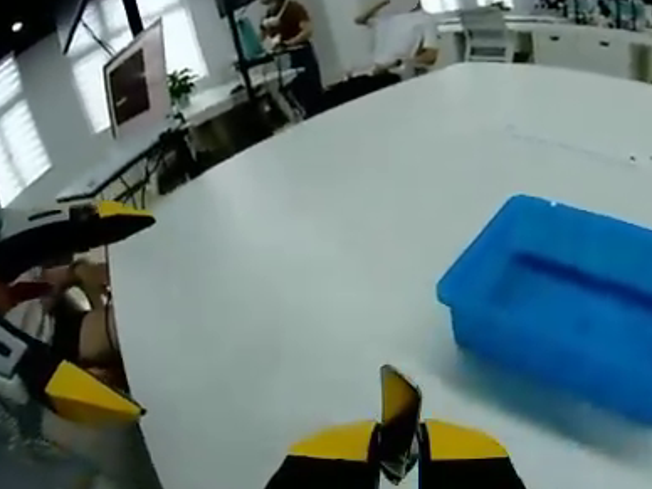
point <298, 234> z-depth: 39.2 cm
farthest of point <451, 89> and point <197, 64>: point <197, 64>
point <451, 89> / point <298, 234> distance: 56.5 cm
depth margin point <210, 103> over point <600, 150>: 161.7 cm
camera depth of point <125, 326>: 35.6 cm
